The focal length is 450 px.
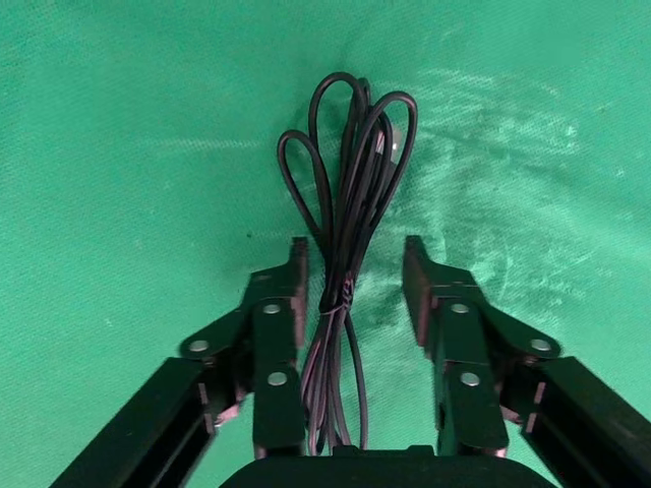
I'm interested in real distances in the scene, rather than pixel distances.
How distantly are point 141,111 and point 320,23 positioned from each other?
68 mm

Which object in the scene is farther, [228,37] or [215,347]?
[228,37]

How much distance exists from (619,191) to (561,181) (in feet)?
0.09

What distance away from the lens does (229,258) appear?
0.16 meters

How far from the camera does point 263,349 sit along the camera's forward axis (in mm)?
108

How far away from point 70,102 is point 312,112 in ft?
0.26

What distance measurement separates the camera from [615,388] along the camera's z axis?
7.81 inches

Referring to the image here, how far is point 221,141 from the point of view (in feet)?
0.51

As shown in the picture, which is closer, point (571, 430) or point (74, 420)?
point (571, 430)

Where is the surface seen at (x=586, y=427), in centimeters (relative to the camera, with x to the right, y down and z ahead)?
(5.4, 3.8, 9.0)

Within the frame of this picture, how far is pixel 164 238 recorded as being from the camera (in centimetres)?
16.0

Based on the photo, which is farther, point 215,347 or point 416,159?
point 416,159

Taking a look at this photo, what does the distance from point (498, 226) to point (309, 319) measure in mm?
84

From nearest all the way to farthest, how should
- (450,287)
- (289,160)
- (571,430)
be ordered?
(571,430), (450,287), (289,160)

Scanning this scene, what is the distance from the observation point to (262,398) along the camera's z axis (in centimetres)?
9.4

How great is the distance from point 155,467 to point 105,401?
3.84 inches

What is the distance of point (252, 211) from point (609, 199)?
0.14 meters

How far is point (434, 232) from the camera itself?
17.3cm

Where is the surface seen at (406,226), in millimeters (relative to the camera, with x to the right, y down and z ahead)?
(31, -7, 171)

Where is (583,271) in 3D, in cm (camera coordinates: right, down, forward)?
(10.9, 1.2, 18.5)

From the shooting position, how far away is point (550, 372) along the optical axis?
10.1cm

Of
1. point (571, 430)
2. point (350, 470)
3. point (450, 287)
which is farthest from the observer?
point (450, 287)

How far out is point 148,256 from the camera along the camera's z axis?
0.525 feet
